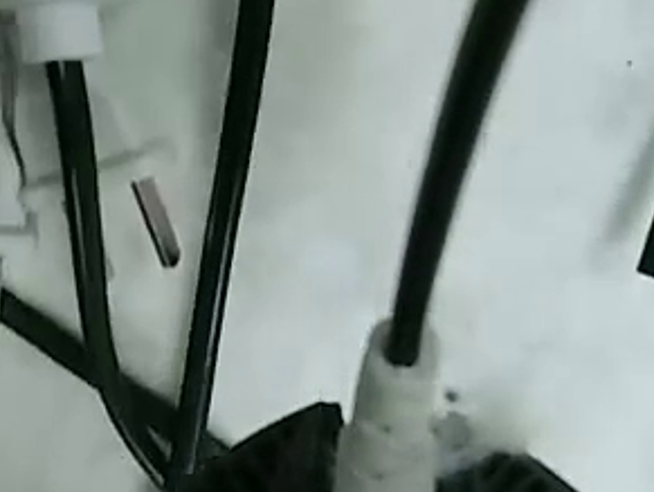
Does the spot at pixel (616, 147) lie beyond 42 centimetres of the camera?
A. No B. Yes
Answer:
A.
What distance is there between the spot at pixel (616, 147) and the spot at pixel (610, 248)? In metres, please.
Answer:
0.018 metres.
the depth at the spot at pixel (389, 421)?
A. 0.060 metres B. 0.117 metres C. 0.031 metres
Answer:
B.
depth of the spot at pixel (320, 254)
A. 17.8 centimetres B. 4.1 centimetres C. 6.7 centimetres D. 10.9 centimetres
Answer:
A.
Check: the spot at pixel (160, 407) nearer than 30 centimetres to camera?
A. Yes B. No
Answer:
A.
